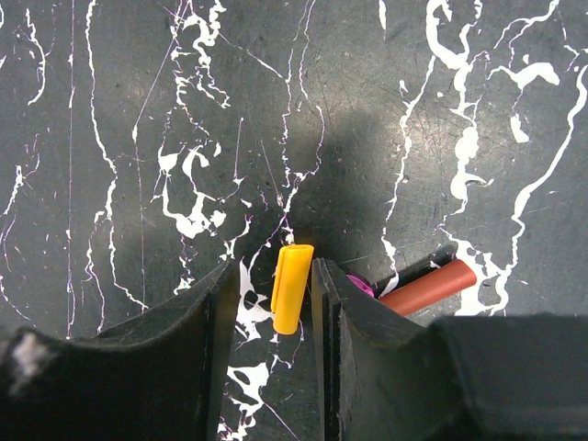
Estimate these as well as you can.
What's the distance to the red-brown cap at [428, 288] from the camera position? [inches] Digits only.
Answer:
6
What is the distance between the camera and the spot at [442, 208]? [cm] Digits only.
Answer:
15
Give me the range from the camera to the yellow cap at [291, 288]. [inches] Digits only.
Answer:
6
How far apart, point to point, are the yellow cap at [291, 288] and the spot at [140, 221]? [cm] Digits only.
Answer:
8
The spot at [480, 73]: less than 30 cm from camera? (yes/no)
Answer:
Yes.
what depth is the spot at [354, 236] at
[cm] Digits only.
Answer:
16
